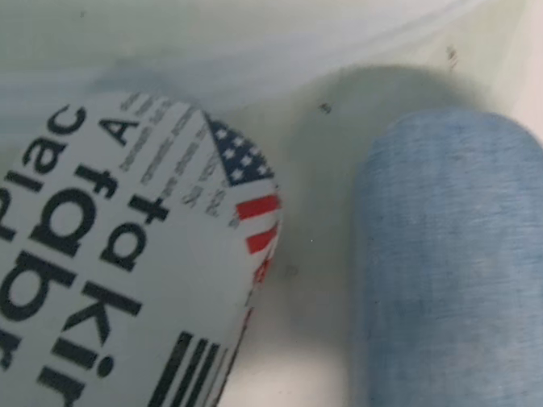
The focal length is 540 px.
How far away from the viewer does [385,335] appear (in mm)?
129

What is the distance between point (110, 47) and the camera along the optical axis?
169mm

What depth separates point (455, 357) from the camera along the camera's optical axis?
128 millimetres

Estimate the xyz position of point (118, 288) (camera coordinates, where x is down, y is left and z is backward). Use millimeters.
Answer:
(16, 29, -129)

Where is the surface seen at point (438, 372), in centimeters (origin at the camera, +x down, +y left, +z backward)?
(3.8, -4.0, -12.7)

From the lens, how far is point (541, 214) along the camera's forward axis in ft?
0.45

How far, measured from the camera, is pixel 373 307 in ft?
0.43

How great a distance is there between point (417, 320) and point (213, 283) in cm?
4.7

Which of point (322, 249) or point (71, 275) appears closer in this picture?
point (71, 275)

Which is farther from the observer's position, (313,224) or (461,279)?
(313,224)

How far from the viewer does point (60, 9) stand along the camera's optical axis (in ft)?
0.55

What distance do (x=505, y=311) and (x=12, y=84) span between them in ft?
0.46

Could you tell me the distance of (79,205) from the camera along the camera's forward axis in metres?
0.13

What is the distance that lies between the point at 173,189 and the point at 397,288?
0.06 metres

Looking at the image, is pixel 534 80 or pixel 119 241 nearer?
pixel 119 241

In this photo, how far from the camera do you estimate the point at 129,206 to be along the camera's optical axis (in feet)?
0.43

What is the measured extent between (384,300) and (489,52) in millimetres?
94

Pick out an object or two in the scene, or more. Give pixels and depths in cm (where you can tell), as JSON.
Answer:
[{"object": "newspaper-print case", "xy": [48, 316], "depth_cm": 12.9}, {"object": "light blue fabric glasses case", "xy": [468, 332]}]
